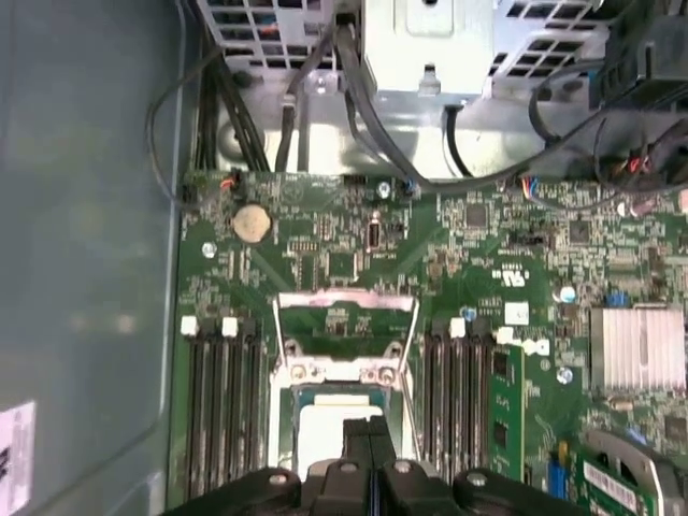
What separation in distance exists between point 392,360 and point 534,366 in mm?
78

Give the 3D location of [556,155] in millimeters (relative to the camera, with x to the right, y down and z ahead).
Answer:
(127, -63, 251)

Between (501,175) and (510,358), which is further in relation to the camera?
(501,175)

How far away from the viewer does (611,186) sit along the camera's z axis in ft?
0.742

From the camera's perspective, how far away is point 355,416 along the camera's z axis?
0.716 ft

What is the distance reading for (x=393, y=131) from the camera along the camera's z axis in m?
0.254

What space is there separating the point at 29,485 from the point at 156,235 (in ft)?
0.378

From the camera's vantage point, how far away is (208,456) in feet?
0.727

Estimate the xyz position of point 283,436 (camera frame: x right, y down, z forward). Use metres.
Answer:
(-0.031, 0.092, 0.223)

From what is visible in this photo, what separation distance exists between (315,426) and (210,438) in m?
0.056

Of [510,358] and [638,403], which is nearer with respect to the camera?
[510,358]

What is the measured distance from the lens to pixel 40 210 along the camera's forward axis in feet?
0.401

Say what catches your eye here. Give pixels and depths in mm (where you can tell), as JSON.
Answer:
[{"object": "green motherboard", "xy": [324, 247], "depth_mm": 233}, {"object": "cpu cover", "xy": [371, 300]}]

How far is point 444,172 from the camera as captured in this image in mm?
251

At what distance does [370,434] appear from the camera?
138 millimetres

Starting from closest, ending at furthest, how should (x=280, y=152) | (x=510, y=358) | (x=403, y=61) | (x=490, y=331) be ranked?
1. (x=403, y=61)
2. (x=510, y=358)
3. (x=490, y=331)
4. (x=280, y=152)

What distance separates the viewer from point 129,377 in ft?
0.606

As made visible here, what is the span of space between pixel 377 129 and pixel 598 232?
145mm
